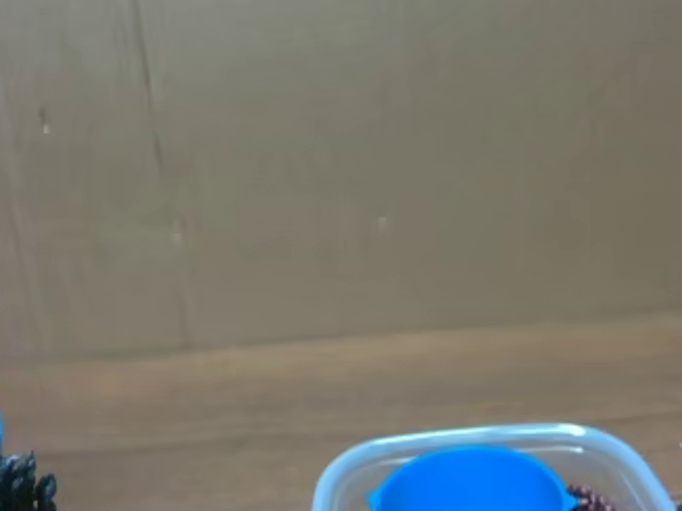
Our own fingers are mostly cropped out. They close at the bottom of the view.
From the wrist camera's point of view, how high or low is the small blue scoop at pixel [474, 505] relative to the gripper's aim?
down: 7.7 inches
In this image, is the bowl at pixel [589, 457] less than 26 inches from the tips of the fingers? Return a boolean.
true
How far must the end effector move forward until its tips are level with the small blue scoop at pixel [474, 505]?
7.3 inches
